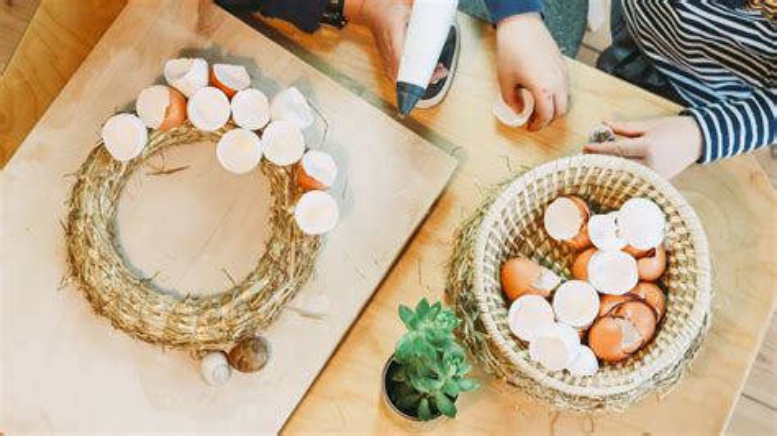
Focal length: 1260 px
What distance separates the white eggshell near (554,346) from the camera (cm)? A rough figure will do. Don't use digits. Answer: one hundred three centimetres
Tell me if the wicker basket would slide into a 43 centimetres opening without touching the sides. Answer: yep
Hey, how wide's the woven basket rim (cm)? A rough figure will do. Don't use digits. Answer: twenty centimetres
Would the white eggshell near (554,346) make it through a 2 centimetres-wide passage? Answer: nope
